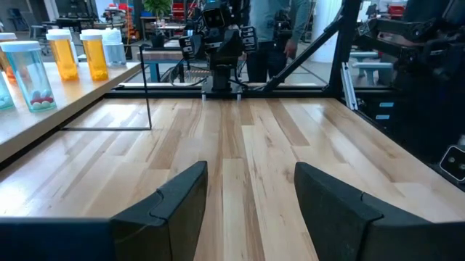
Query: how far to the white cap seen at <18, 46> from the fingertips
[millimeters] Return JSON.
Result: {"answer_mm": 232}
